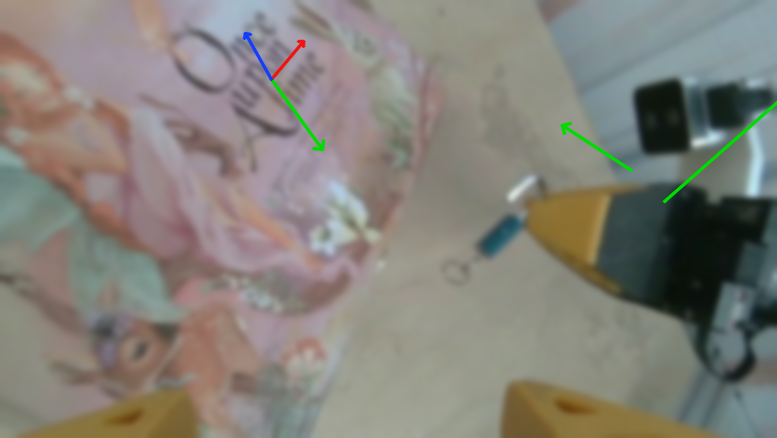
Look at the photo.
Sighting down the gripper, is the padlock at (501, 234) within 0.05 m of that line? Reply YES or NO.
NO
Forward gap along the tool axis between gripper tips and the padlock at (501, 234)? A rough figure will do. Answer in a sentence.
Along where the gripper points, the separation between its tips and the padlock at (501, 234) is 0.18 m.
